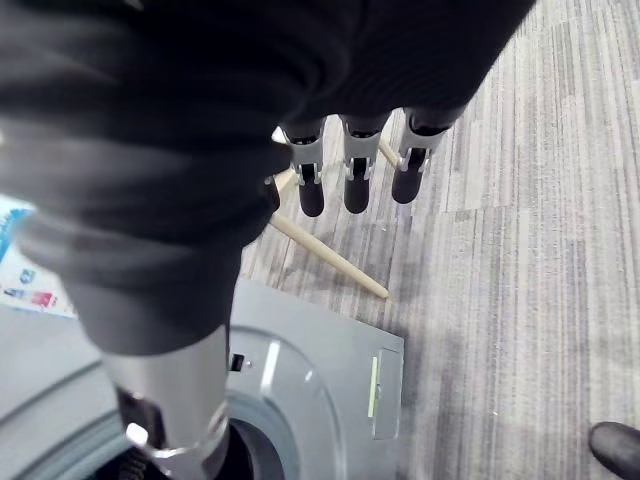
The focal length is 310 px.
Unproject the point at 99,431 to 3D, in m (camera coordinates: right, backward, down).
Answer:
(-0.130, -0.200, 0.112)

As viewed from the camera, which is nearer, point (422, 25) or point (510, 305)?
point (422, 25)

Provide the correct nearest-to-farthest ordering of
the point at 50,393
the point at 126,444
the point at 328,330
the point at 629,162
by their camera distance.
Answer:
the point at 50,393
the point at 126,444
the point at 328,330
the point at 629,162

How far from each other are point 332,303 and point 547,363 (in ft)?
1.444

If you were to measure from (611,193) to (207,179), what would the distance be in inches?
29.33

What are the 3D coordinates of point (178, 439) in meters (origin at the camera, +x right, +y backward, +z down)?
(-0.030, -0.074, 0.043)

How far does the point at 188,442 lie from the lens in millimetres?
75

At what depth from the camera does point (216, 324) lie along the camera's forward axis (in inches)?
2.67

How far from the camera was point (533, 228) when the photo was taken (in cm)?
59.9

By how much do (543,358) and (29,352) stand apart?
0.650 metres

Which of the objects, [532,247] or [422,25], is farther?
[532,247]

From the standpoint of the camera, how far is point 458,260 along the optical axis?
659mm

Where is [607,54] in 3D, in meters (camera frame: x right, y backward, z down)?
(0.623, -0.635, -0.414)

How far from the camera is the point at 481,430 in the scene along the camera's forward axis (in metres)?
0.526

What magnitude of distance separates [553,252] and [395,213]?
0.334 meters

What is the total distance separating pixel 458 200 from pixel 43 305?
2.433ft

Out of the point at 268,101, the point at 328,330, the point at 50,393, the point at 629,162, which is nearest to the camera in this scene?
the point at 268,101

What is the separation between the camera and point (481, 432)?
20.66 inches

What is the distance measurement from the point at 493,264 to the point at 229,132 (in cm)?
68.0

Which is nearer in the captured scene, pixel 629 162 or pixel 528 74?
pixel 629 162

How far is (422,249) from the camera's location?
2.350 feet

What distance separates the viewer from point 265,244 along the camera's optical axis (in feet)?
3.511

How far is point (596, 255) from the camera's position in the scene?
525 millimetres
